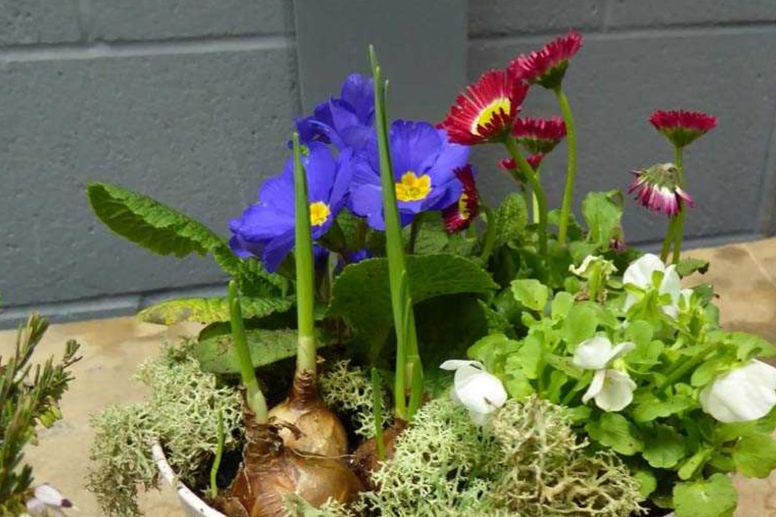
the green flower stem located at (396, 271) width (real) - 8 mm
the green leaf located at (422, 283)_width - 42 mm
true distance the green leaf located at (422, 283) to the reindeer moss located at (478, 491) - 94 mm
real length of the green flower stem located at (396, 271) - 156 mm
